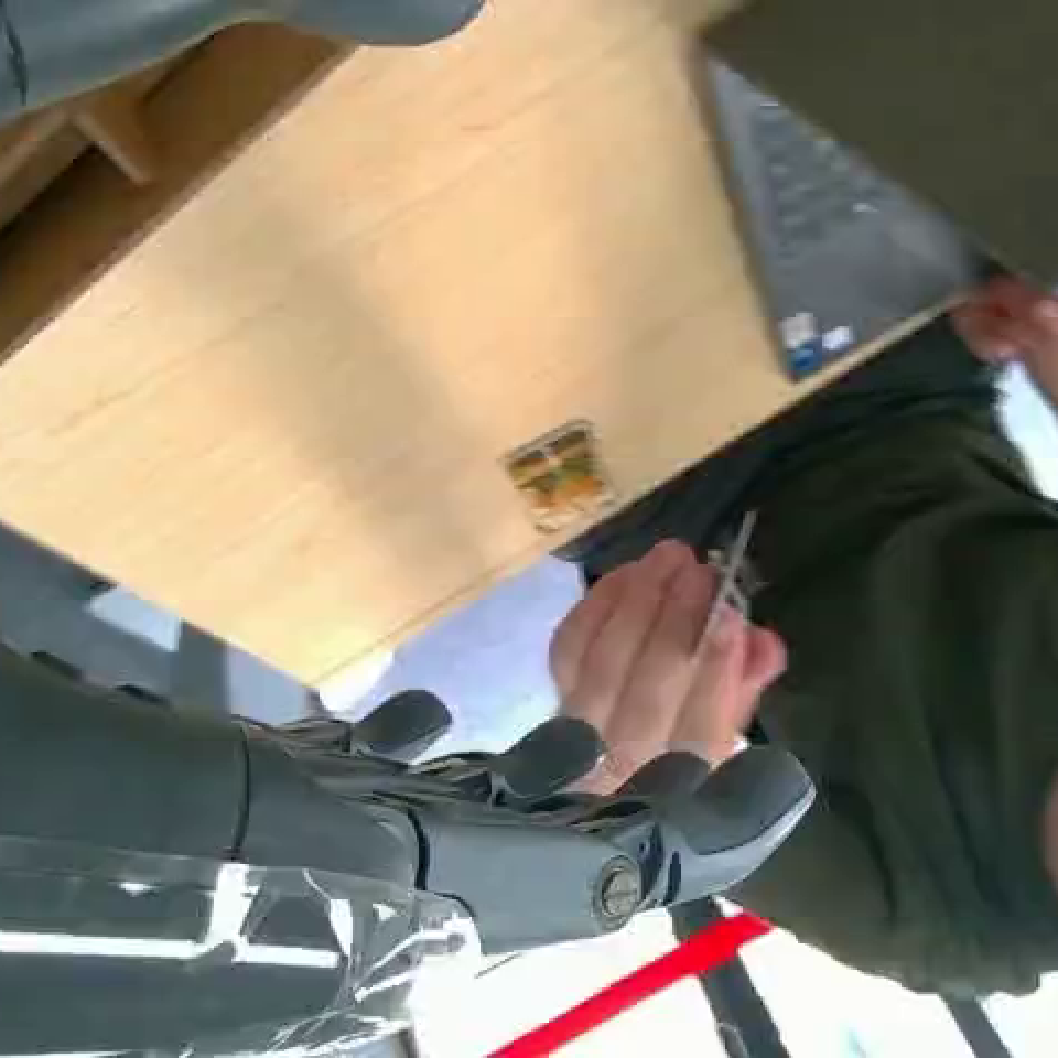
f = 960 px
estimated width of the small gold-coloured tag = 5.5 centimetres
